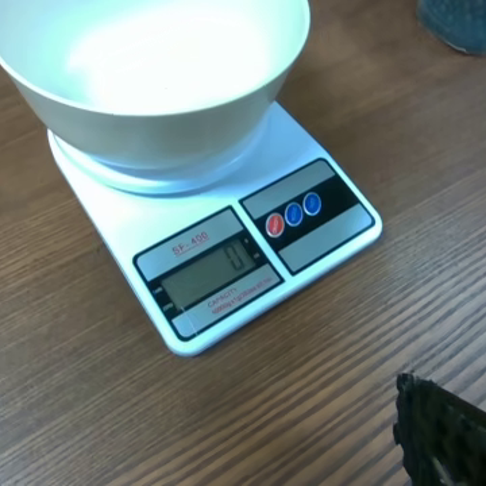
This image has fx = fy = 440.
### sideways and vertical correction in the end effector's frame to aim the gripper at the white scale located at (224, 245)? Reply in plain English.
Move 1 centimeter right and 4 centimeters down.

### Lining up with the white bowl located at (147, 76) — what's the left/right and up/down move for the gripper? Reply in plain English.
Translate 3 centimeters left and 4 centimeters up.

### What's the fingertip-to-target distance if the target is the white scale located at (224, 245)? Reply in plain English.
My estimate: 16 centimeters.

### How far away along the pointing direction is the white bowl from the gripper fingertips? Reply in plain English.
About 24 centimeters.

